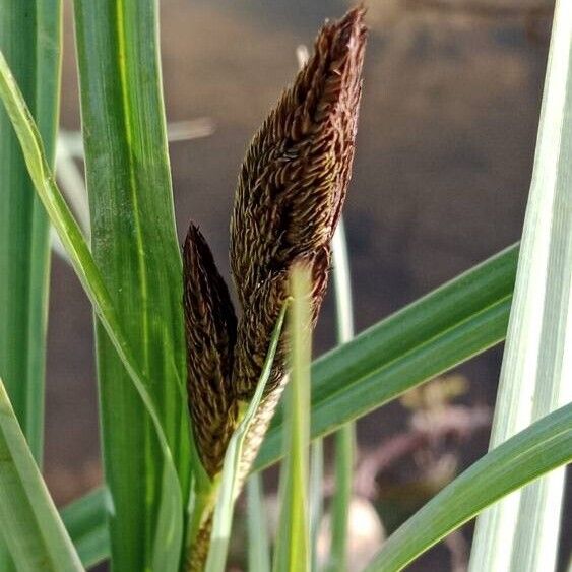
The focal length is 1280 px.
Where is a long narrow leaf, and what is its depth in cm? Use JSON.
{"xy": [135, 264], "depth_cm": 17.9}
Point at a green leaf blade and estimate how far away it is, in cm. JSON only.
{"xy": [403, 327], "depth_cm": 19.3}
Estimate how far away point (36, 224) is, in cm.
19.5
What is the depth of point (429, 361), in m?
0.191
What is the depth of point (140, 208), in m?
0.176
